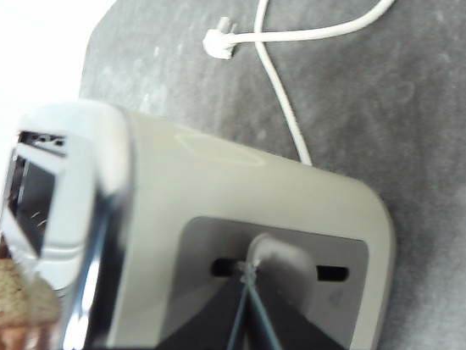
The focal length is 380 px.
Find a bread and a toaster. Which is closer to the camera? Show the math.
Bread: pixel (19, 309), depth ≈ 18.3 cm
Toaster: pixel (130, 208), depth ≈ 11.7 cm
Compare the depths: 11.7 < 18.3
Answer: toaster
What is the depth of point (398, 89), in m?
0.241
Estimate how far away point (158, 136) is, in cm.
13.5
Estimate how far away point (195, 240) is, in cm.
12.9
